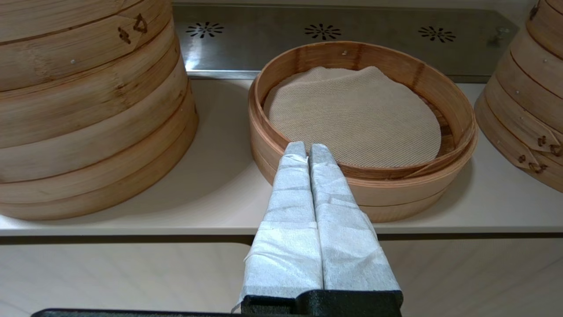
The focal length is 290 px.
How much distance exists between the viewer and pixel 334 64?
1.494 ft

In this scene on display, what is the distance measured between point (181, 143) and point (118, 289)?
0.240 m

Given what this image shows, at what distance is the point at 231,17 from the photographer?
26.10 inches

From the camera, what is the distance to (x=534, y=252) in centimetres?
35.4

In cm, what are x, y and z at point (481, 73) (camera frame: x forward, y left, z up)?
(54.2, -38.3, 17.0)

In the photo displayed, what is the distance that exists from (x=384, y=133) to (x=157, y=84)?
270 mm

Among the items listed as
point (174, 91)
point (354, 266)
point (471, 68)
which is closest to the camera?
point (354, 266)

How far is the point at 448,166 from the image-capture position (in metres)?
0.290

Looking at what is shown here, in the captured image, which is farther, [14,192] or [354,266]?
[14,192]

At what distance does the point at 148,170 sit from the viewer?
325 mm

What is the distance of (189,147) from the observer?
385 millimetres

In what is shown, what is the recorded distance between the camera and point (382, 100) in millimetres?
404

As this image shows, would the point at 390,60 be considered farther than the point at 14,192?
Yes

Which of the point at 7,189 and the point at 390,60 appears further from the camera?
the point at 390,60

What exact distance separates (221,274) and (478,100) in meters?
0.469

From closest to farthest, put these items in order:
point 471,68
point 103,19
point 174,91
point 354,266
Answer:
1. point 354,266
2. point 103,19
3. point 174,91
4. point 471,68

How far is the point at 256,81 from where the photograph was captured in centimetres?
36.3

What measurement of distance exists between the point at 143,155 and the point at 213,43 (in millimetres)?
366

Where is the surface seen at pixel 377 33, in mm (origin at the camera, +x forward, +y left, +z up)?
(633, -212, 287)

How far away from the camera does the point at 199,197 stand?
33.4cm

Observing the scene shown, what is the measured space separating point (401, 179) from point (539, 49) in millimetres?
239

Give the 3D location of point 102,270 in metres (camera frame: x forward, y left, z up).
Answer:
(0.366, 0.233, -0.139)
